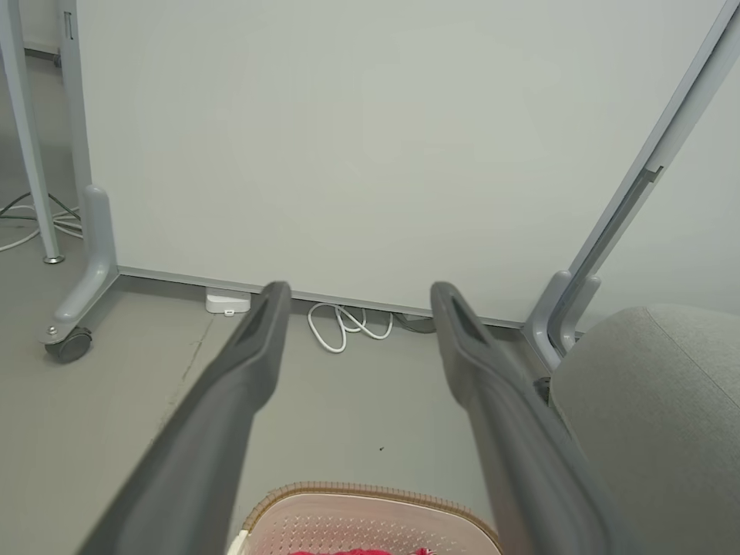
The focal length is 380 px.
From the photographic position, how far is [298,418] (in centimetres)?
65.1

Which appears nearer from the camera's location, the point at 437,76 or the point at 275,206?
the point at 437,76

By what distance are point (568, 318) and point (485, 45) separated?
2.112ft

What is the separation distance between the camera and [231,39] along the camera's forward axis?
0.539 meters

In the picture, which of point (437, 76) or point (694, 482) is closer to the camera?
point (694, 482)

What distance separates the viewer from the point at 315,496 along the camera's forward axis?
41.0 cm

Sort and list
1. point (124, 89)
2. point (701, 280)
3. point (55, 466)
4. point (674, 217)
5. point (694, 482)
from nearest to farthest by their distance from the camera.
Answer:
point (694, 482)
point (55, 466)
point (124, 89)
point (674, 217)
point (701, 280)

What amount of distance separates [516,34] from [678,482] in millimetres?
642

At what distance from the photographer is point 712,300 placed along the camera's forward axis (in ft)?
2.975

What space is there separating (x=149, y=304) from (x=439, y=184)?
0.637m

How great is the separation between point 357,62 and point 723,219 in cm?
82.9

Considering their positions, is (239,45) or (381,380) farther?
(381,380)

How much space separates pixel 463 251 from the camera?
782 millimetres

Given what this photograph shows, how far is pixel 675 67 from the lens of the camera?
0.598 meters

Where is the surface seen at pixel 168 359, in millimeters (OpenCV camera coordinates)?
(-365, 149, 686)

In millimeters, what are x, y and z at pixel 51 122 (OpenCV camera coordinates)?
(-1207, -585, 1375)

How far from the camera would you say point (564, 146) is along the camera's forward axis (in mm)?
666

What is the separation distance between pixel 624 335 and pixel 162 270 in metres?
0.832

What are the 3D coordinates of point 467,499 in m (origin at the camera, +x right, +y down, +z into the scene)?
(0.156, 0.355, 0.602)

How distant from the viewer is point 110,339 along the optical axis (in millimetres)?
689

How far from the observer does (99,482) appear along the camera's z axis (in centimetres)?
49.9

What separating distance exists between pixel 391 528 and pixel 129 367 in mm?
506

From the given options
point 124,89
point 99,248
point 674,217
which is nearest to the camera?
point 124,89
